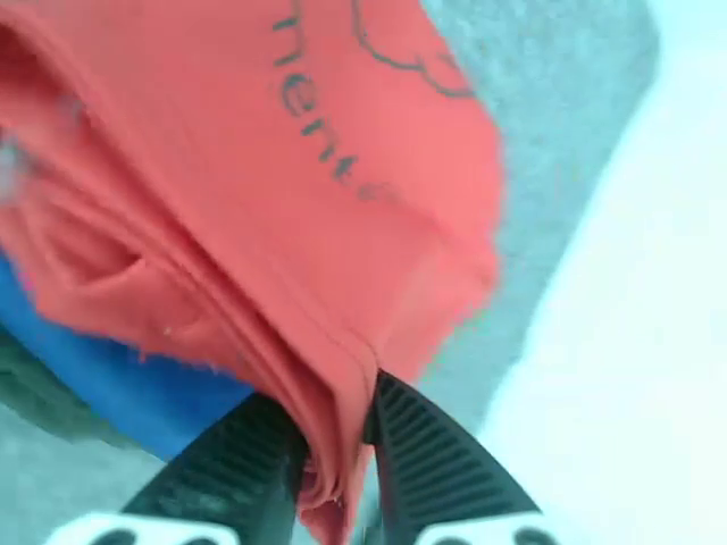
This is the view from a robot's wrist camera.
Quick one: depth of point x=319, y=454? 0.111 meters.
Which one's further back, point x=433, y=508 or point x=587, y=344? Point x=587, y=344.
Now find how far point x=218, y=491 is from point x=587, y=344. 0.385 meters.
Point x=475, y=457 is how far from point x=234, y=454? 0.044 meters.
